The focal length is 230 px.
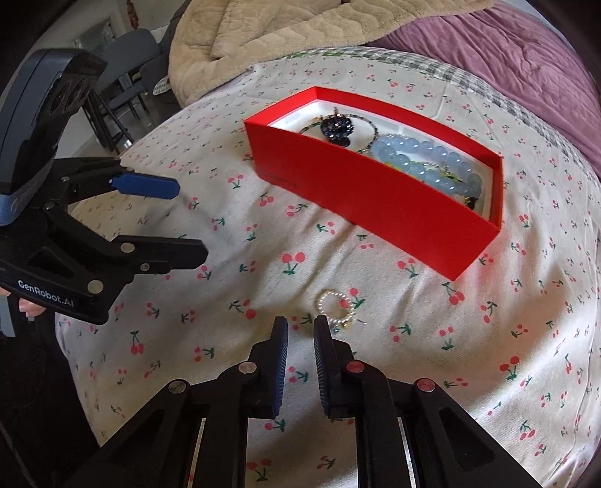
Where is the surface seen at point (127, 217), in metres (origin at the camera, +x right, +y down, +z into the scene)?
(-0.187, -0.050, 0.195)

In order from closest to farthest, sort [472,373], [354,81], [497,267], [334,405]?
[334,405]
[472,373]
[497,267]
[354,81]

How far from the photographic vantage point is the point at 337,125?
0.139 meters

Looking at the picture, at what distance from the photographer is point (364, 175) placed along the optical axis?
117 millimetres

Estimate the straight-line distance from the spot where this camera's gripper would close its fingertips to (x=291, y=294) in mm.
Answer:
21

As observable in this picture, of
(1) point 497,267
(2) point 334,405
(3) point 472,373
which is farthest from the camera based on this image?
(1) point 497,267

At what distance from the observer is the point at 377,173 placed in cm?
11.0

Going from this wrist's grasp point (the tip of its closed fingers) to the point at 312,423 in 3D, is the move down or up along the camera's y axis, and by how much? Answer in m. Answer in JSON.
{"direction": "down", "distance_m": 0.045}

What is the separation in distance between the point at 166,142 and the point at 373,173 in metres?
0.339

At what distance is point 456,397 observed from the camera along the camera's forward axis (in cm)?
8.3

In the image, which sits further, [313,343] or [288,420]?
[313,343]

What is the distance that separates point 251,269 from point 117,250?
8.6 cm

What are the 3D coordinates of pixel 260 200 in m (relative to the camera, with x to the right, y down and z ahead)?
(-0.032, -0.050, 0.175)

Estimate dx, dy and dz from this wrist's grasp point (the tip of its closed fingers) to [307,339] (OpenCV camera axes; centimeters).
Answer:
(0.2, 0.5, -0.5)

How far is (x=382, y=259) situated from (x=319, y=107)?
0.485ft

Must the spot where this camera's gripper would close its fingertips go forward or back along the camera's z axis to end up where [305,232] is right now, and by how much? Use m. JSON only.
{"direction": "forward", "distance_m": 0.026}

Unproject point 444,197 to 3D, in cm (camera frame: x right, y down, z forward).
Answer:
(6.8, -3.2, 9.2)

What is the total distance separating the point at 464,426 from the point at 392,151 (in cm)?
14.4

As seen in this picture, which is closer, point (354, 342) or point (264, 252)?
point (354, 342)

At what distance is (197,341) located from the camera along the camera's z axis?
125 mm

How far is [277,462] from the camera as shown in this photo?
8.7 cm

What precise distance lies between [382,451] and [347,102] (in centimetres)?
22.9

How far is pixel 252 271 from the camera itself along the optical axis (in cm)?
14.8

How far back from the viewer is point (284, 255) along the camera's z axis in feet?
0.491

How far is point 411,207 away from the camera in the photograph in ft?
0.364

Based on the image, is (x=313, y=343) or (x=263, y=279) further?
(x=263, y=279)
